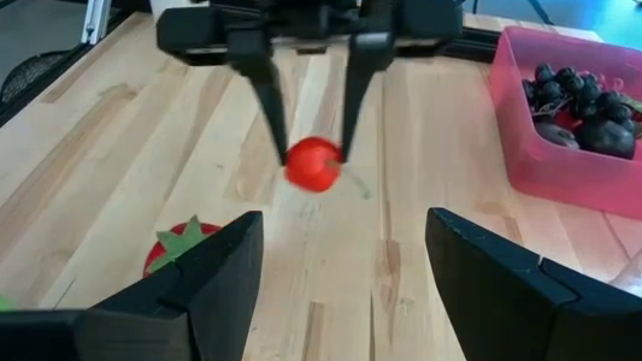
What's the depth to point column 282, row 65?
0.508 meters.
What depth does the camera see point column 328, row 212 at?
0.343 meters.
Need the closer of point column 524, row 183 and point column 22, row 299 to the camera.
Point column 22, row 299.
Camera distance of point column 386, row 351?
0.265 meters.
